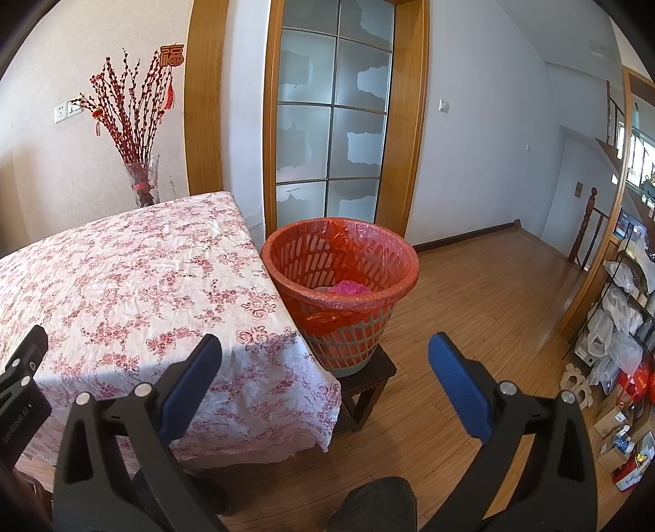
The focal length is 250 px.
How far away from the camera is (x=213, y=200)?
63.3 cm

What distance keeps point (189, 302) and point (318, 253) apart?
342mm

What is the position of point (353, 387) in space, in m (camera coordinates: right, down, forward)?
(0.062, 0.273, 0.526)

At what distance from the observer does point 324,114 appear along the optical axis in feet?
4.51

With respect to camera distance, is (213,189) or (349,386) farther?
(213,189)

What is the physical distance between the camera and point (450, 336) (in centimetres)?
123.6

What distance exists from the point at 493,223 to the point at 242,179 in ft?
9.29

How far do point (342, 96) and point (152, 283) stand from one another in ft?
5.16

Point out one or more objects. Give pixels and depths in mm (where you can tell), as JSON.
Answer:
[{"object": "small dark stool", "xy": [371, 383], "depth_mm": 541}, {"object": "waste basket", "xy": [340, 287]}, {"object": "glass door", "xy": [332, 119]}]

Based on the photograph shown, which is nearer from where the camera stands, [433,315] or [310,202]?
[433,315]

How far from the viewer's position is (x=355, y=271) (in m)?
0.60

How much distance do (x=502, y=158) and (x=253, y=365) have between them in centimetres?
294.3

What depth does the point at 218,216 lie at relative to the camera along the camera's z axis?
0.53m

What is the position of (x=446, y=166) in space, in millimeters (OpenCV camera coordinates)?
(941, -790, 1689)

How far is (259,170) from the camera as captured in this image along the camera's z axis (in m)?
1.11

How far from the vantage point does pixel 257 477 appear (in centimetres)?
61.7

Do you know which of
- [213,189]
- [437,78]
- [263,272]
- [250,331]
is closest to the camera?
[250,331]

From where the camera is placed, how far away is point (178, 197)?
0.98 metres
